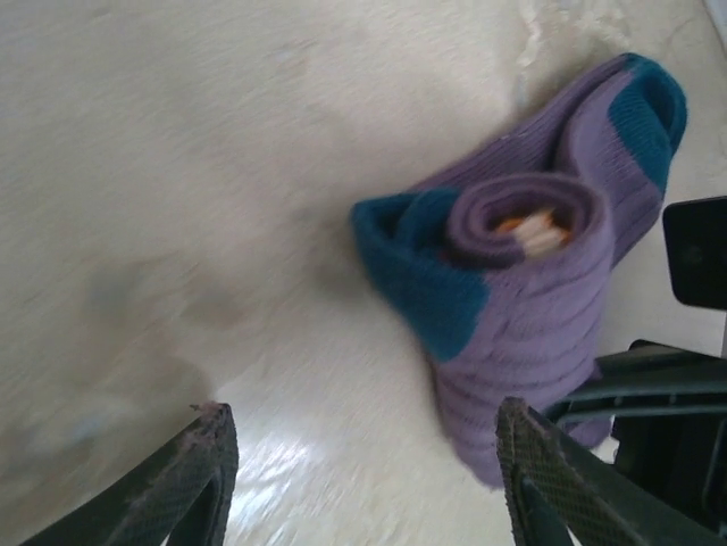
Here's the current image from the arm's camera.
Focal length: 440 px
[INFO] the point at (108,24) distance from lens (millimetres): 77
[INFO] range the point at (108,24) to the socks at (534,319) (millimetres): 104
[INFO] the socks at (534,319) camera distance (millimetres): 103
[INFO] the point at (163,336) to the point at (699,403) dist (millimetres): 155
